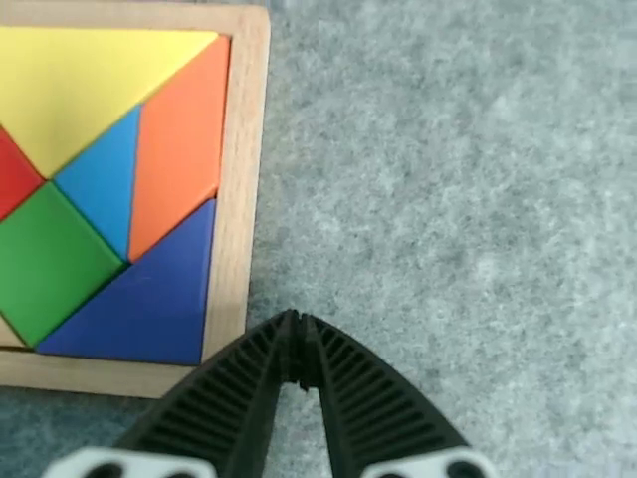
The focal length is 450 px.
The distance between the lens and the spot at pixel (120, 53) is 140 millimetres.
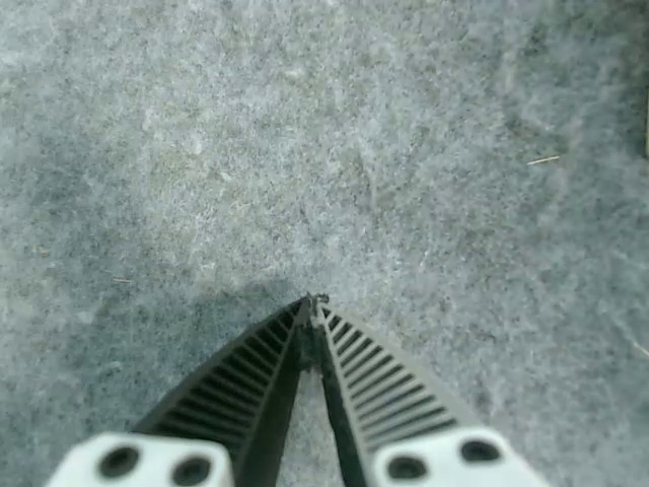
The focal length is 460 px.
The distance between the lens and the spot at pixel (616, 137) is 128 millimetres.
